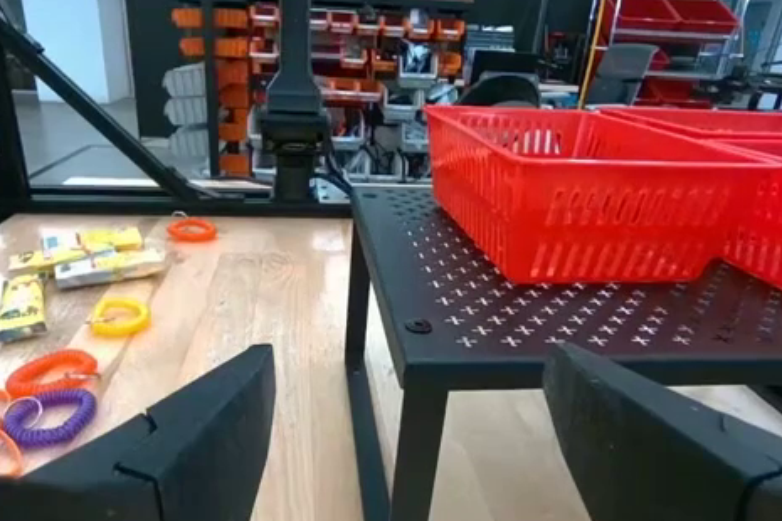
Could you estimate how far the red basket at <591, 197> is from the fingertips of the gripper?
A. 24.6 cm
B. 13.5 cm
B
